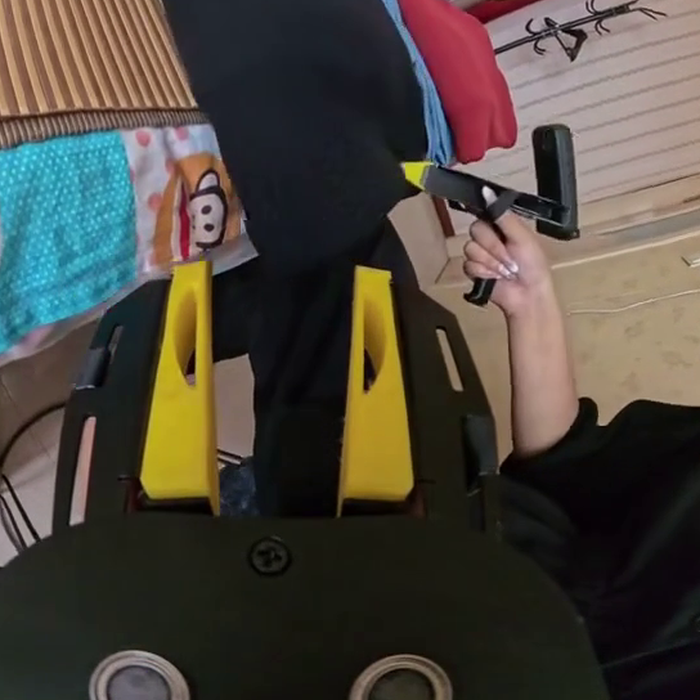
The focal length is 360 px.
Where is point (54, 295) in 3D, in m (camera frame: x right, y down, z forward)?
(-0.164, -0.024, 0.158)

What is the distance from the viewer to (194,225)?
248 millimetres

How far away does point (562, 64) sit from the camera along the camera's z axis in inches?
65.22

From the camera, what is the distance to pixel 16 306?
0.455 ft

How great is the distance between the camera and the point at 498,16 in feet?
5.190

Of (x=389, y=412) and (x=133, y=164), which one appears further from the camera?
(x=133, y=164)

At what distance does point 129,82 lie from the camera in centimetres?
15.7

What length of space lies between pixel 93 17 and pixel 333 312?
34.9 cm

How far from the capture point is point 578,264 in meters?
1.540

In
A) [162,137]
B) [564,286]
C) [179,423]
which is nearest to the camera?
[179,423]

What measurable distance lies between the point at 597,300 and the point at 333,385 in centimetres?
128.0

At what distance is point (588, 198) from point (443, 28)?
2384 millimetres

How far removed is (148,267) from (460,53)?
55.3 cm

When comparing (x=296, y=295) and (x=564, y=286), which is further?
(x=564, y=286)

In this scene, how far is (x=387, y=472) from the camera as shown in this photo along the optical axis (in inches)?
2.87

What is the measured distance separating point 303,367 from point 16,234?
293 mm

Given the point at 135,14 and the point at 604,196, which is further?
the point at 604,196

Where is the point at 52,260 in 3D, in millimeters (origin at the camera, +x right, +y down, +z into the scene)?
(-158, -41, 147)

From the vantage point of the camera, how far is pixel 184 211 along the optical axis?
229 millimetres

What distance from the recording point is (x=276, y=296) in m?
0.422

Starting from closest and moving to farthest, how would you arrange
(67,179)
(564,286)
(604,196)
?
(67,179) < (564,286) < (604,196)

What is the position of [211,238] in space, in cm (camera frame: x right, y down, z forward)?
(-11.0, -8.7, 26.6)

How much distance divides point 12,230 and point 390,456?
7.48 inches
